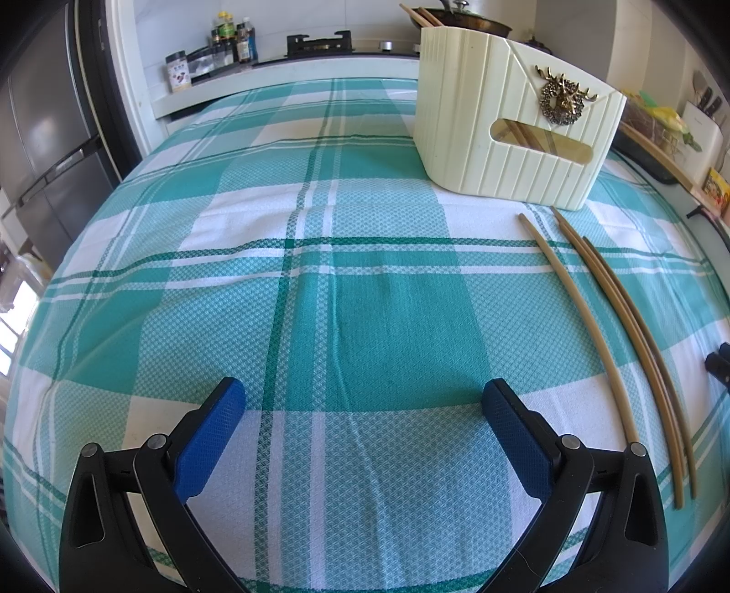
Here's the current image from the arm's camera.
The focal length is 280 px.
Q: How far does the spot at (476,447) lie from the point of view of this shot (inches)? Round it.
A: Close to 4 inches.
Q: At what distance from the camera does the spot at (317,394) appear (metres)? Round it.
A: Estimated at 0.11 metres.
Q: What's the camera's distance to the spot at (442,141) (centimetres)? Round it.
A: I'd say 17 centimetres.
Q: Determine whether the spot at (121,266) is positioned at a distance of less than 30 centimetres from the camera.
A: yes
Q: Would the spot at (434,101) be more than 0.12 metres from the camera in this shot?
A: yes
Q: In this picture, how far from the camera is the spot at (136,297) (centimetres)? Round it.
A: 13 centimetres, roughly.
